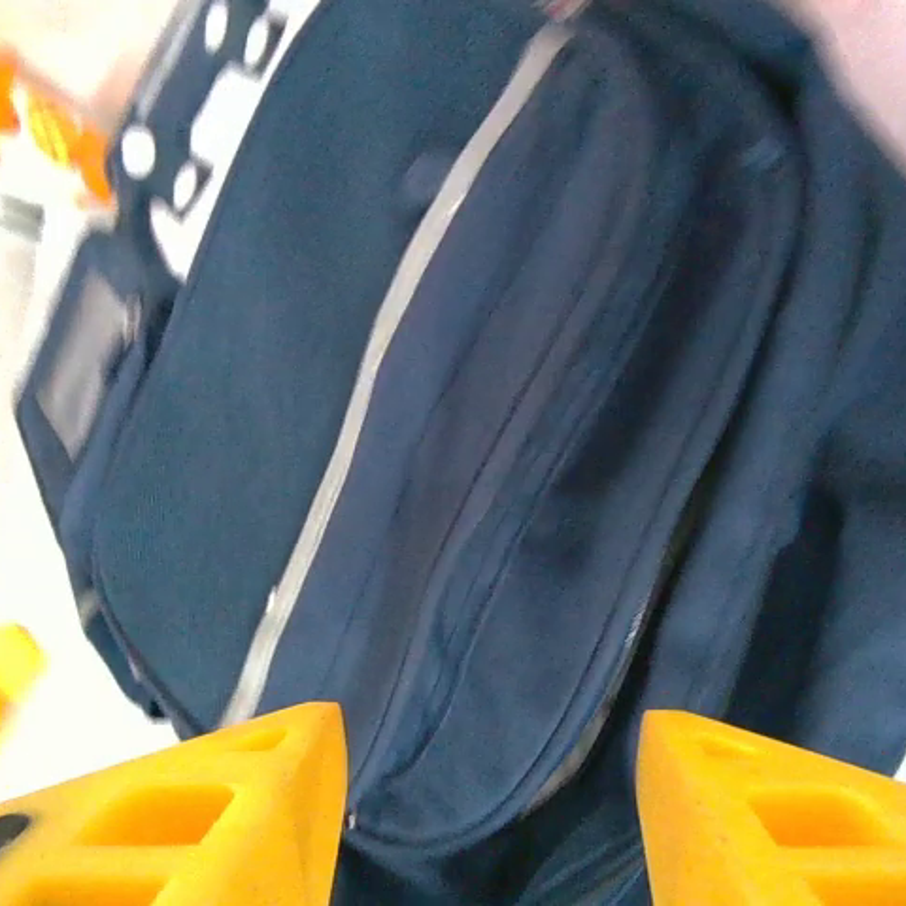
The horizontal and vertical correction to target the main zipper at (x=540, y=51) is 1.0 centimetres right and 8.7 centimetres up.
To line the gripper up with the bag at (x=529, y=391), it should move 0.8 centimetres right and 1.6 centimetres up.
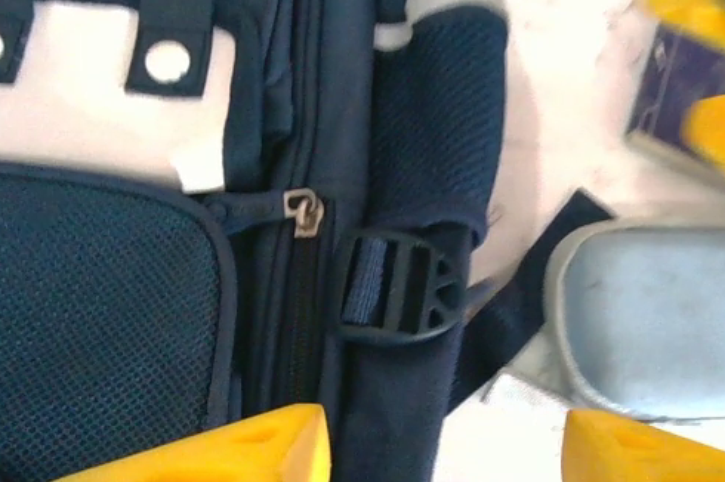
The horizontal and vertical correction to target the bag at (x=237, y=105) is 6.7 centimetres left and 2.4 centimetres up.
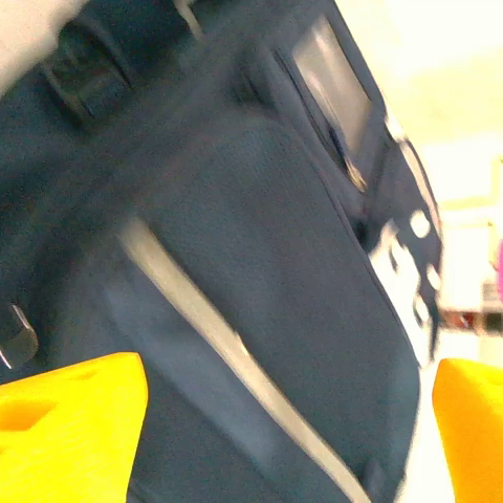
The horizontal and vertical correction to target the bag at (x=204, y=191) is 3.8 centimetres left and 0.7 centimetres up.
